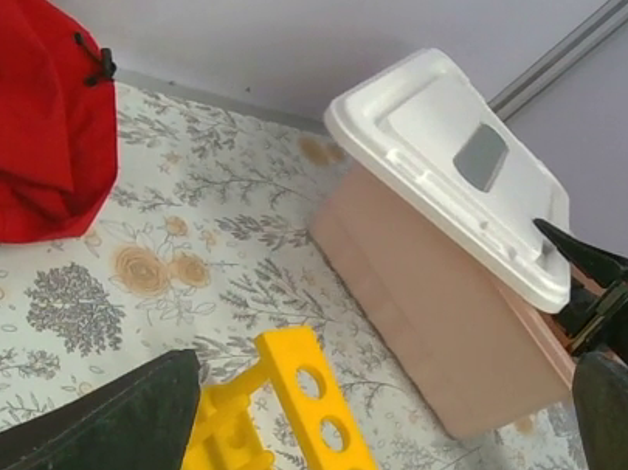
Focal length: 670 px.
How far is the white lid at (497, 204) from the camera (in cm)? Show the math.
Physical size ≈ 20.8 cm
Edge pixels: (372, 78), (569, 276)
Size in pixels = √((569 − 372)² + (276 − 78)²) = 279 px
Depth = focal length × physical size ÷ size in pixels = 670 × 20.8 ÷ 279 = 49.9 cm
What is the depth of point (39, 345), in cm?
36.8
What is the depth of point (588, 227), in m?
0.854
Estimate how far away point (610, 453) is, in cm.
12.5
